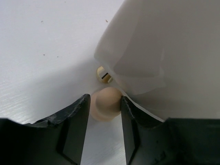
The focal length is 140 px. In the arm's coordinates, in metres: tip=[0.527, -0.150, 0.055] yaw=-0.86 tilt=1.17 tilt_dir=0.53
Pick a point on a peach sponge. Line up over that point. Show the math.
Peach sponge: at (106, 103)
Going straight down, the gripper lands at: (104, 98)
Error right in the image: about 0.002 m
Error up in the image: about -0.004 m
Image right, in the arm's axes = (cos(yaw), sin(yaw)) = (cos(-0.86), sin(-0.86)) = (0.652, -0.758)
Image up, in the arm's axes = (-sin(yaw), cos(yaw)) = (0.758, 0.652)
Move = error right * image right + error up * image up = 0.002 * (0.652, -0.758) + (-0.004) * (0.758, 0.652) = (-0.002, -0.004) m
New position = tip + move = (0.527, -0.150) + (-0.002, -0.004) = (0.525, -0.154) m
Distance to move = sqrt((-0.002)^2 + (-0.004)^2) = 0.004 m
Lined up to begin with (within 0.02 m)? 0.004 < 0.02, so yes
